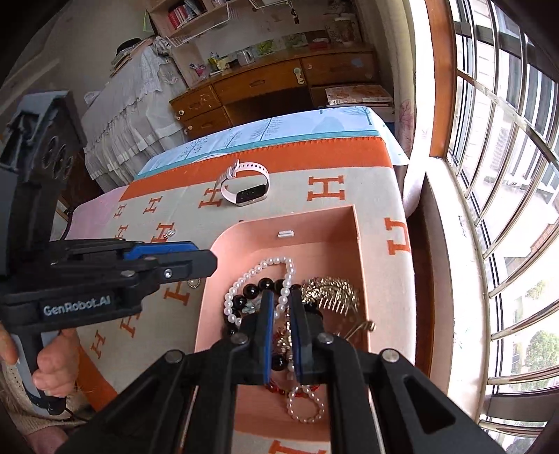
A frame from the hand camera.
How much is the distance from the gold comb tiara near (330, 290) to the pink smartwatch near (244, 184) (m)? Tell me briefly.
About 0.210 m, straight-line.

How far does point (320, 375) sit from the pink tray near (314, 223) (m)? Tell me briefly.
About 0.141 m apart.

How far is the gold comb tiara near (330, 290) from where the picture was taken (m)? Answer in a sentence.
The gold comb tiara near (330, 290) sits about 0.173 m away.

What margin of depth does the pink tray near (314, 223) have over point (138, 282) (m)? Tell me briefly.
0.106 m more distance.

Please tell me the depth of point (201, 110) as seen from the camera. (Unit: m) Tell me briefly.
Roughly 1.039 m from the viewpoint.

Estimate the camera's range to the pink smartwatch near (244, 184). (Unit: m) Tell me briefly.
Maybe 0.311 m.

